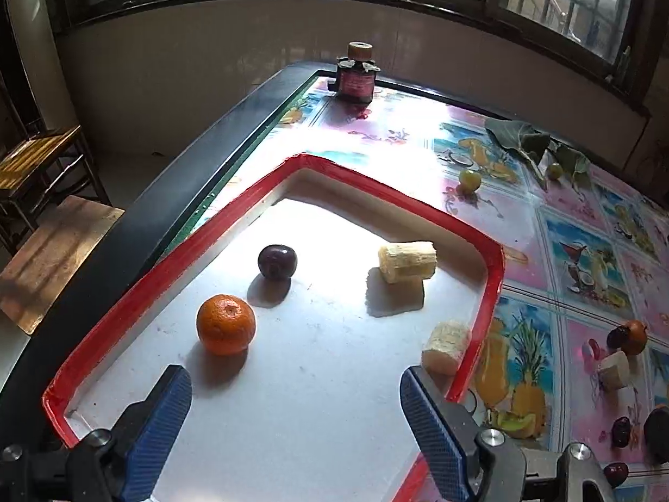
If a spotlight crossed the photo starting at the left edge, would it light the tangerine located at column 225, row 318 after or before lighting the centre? before
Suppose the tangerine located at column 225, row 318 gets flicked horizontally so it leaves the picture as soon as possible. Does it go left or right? left
